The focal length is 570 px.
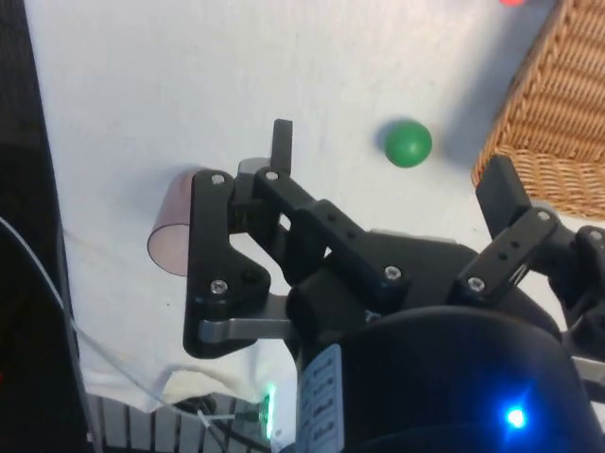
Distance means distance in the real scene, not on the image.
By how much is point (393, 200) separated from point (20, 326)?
2.924ft

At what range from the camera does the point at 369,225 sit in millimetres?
630

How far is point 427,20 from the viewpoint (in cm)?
48.0

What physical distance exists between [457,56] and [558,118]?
11.0 cm

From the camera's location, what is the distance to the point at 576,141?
0.539 meters

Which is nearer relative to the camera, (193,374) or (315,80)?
(315,80)

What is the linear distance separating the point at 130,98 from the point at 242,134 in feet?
0.352

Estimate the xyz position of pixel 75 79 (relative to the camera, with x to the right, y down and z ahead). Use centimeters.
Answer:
(-20.8, -14.3, 52.7)

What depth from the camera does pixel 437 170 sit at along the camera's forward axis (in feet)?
1.901

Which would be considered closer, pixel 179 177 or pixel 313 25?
pixel 313 25

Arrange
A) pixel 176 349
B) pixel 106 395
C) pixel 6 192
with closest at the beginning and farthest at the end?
pixel 176 349 → pixel 106 395 → pixel 6 192

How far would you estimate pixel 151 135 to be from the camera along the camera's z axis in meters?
0.563

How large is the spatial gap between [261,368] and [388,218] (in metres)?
0.315

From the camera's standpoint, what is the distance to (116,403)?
2.891ft

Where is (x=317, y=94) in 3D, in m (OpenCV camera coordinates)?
(0.012, -0.130, 0.528)

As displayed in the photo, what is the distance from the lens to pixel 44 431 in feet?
3.432

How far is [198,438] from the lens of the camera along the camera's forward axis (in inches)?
37.08

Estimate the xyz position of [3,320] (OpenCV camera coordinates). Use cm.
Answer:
(-60.2, 16.8, 116.0)

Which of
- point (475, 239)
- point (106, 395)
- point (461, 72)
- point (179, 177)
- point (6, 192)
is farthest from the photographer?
point (6, 192)

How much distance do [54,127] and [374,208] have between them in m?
0.330

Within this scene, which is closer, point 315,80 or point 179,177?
point 315,80

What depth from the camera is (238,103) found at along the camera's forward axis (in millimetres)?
537

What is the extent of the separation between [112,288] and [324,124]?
1.147ft
